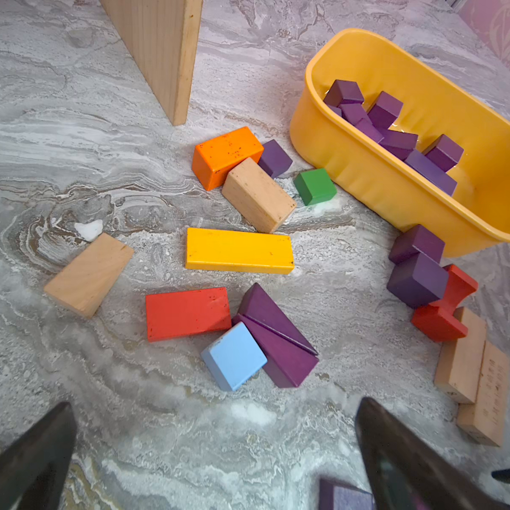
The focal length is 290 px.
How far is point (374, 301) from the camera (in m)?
0.261
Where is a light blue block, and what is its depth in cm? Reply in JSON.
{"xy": [233, 356], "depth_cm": 18.6}
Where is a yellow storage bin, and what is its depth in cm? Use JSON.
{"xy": [493, 211], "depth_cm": 30.0}
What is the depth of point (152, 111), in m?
0.292
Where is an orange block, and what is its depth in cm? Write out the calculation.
Position in the image: (221, 153)
Endpoints: (195, 174), (254, 136)
Size in pixels = sqrt((254 - 195)**2 + (174 - 136)**2) = 70 px
Real size ~ 6.5 cm
Distance from the camera = focal length * real size / size in pixels = 290 * 6.5 / 70 = 26.9 cm
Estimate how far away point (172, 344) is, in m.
0.209
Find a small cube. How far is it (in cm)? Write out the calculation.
Position in the image: (315, 185)
Endpoints: (307, 170), (322, 201)
Size in pixels = sqrt((322 - 307)**2 + (201 - 170)**2) = 34 px
Real size ~ 3.2 cm
Distance from the camera = focal length * real size / size in pixels = 290 * 3.2 / 34 = 27.3 cm
